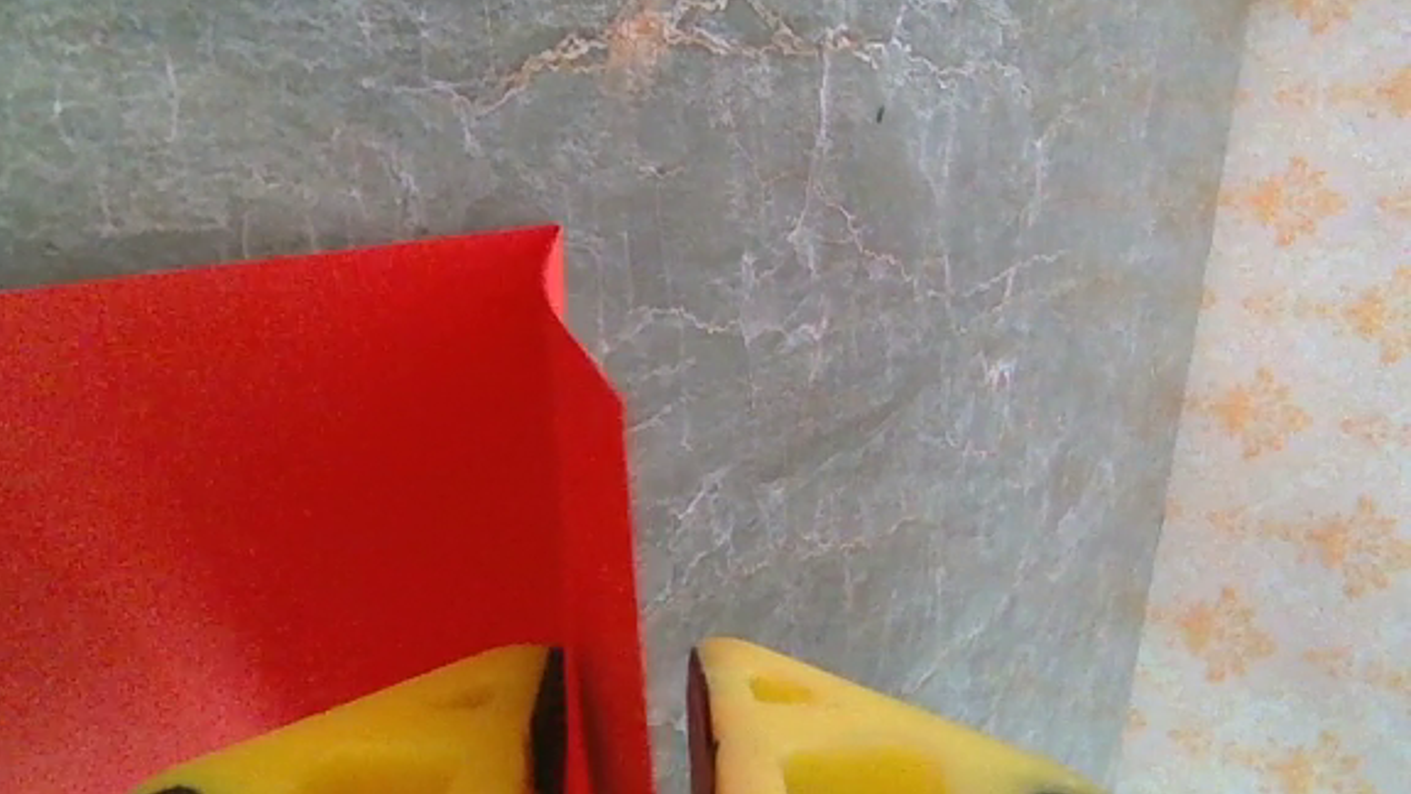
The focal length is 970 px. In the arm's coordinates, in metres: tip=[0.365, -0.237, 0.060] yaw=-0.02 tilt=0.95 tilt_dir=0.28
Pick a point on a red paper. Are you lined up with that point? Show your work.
Red paper: pixel (167, 515)
Spot straight below the gripper: (377, 586)
Gap right in the image ≈ -0.022 m
Gap up in the image ≈ 0.016 m
Image right, in the arm's axes = (cos(yaw), sin(yaw)) = (cos(-0.02), sin(-0.02)) = (1.000, -0.020)
Image up, in the arm's axes = (-sin(yaw), cos(yaw)) = (0.020, 1.000)
Move = gap right × image right + gap up × image up = -0.022 × (1.000, -0.020) + 0.016 × (0.020, 1.000) = (-0.022, 0.016) m
Goal = tip + move = (0.365, -0.237) + (-0.022, 0.016) = (0.343, -0.221) m
Distance to move = √((-0.022)² + 0.016²) = 0.027 m
Lined up (within 0.02 m)? 0.027 ≥ 0.02, so no
